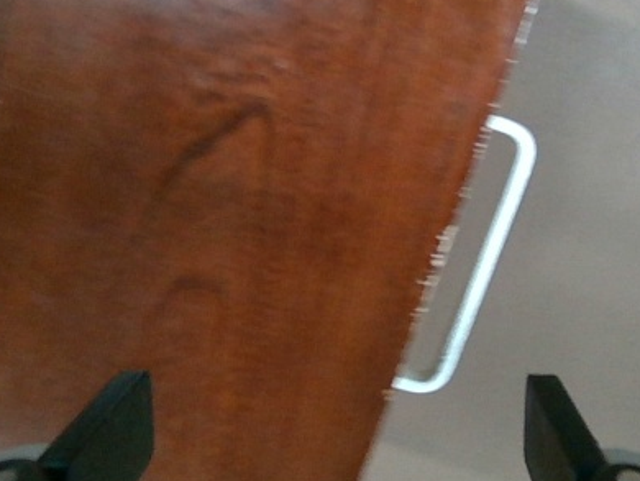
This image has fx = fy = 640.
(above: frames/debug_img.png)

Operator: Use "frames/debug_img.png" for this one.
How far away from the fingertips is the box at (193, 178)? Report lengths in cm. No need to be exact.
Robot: 16 cm
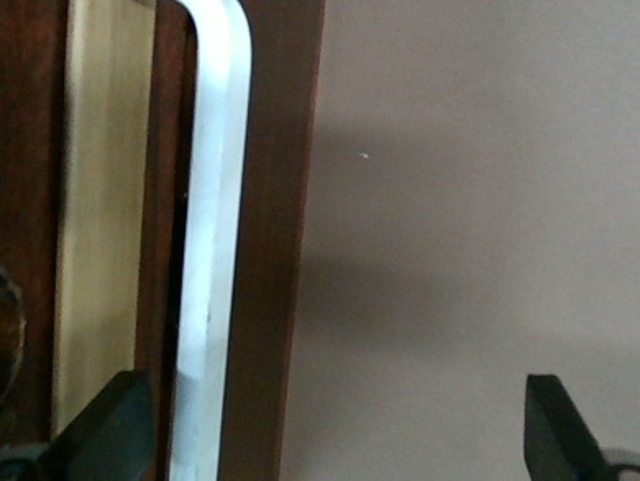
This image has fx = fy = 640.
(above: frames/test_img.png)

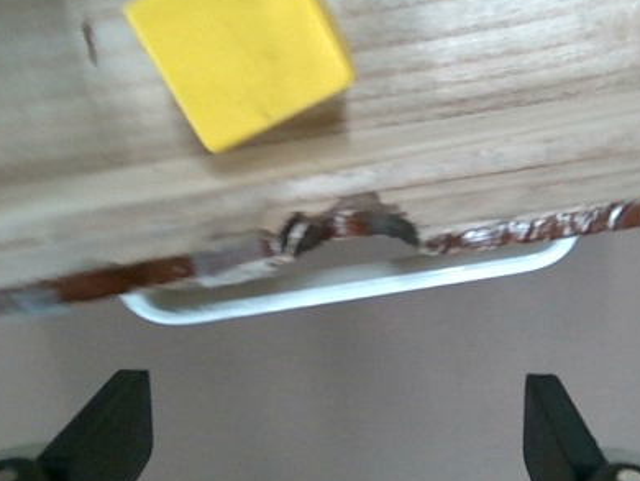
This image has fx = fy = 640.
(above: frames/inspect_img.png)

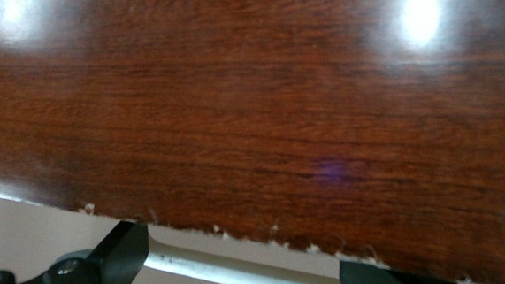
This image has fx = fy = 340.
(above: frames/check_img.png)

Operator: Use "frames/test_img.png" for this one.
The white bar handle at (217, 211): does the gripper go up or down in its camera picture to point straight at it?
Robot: up
